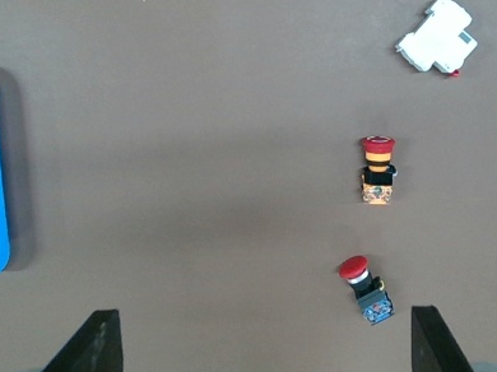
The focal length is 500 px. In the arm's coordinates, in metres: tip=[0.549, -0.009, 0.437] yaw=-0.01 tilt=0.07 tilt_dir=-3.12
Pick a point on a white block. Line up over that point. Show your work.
White block: pixel (436, 40)
Spot straight below the gripper: (313, 143)
Gap right in the image ≈ 0.138 m
Gap up in the image ≈ 0.119 m
Image right, in the arm's axes = (cos(yaw), sin(yaw)) = (cos(-0.01), sin(-0.01)) = (1.000, -0.010)
Image up, in the arm's axes = (-sin(yaw), cos(yaw)) = (0.010, 1.000)
Move = gap right × image right + gap up × image up = 0.138 × (1.000, -0.010) + 0.119 × (0.010, 1.000) = (0.139, 0.118) m
Goal = tip + move = (0.549, -0.009) + (0.139, 0.118) = (0.688, 0.109) m
Length of the move = √(0.139² + 0.118²) = 0.182 m
Lined up already (within 0.02 m)? 0.182 ≥ 0.02, so no
